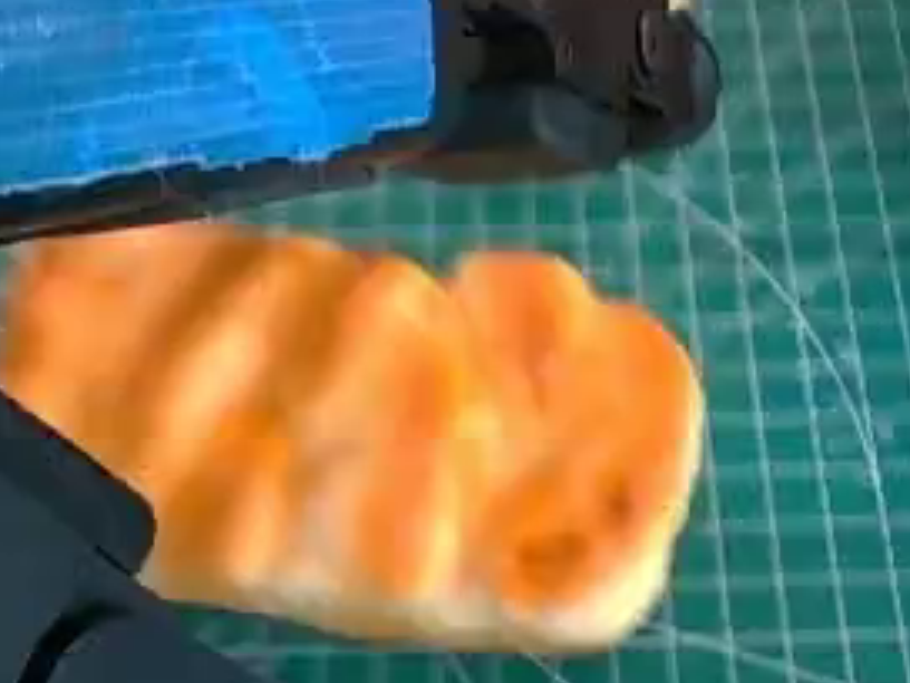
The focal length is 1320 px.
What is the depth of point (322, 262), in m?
0.19
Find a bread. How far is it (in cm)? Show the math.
Pixel: (386, 436)
Opposite edges: (323, 632), (359, 252)
Size in the image = √((359 - 323)² + (632 - 252)²) = 382 px
Actual size ≈ 5.5 cm
Depth = focal length · actual size / size in the image = 1320 · 5.5 / 382 = 19.0 cm
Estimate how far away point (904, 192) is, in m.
0.25
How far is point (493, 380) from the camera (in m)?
0.19
